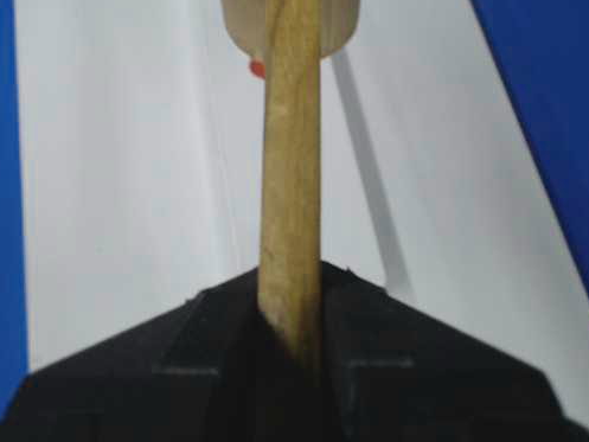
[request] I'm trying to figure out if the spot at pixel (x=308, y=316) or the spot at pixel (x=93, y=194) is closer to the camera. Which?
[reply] the spot at pixel (x=308, y=316)
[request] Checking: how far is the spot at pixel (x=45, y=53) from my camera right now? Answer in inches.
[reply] about 14.0 inches
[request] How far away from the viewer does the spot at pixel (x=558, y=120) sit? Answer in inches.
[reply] about 14.0 inches
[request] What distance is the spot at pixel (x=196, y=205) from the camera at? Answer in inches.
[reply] about 12.7 inches
